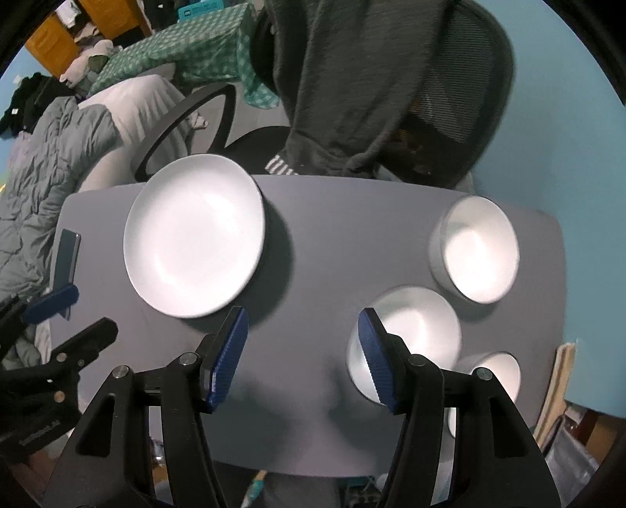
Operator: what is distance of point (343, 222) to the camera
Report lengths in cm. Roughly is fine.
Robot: 24 cm
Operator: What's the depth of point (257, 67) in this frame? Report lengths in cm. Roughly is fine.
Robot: 35 cm
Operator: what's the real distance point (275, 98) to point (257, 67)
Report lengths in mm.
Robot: 818 mm
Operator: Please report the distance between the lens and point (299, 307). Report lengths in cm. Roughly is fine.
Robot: 24 cm
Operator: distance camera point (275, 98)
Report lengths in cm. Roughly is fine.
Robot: 103 cm
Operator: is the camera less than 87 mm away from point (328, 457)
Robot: no
